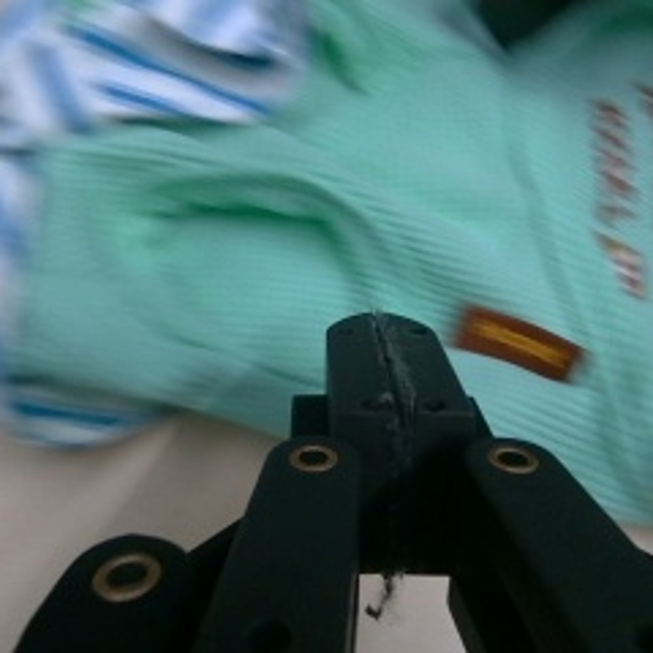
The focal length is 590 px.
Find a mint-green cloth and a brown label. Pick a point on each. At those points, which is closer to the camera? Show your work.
Mint-green cloth: at (597, 183), depth ≈ 16.9 cm
Brown label: at (499, 336), depth ≈ 13.9 cm
Comparison: 13.9 < 16.9
Closer to the camera: brown label
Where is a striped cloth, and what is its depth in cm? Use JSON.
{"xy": [85, 63], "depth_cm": 15.1}
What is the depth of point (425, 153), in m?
0.159
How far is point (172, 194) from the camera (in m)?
0.134
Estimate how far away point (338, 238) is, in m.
0.139
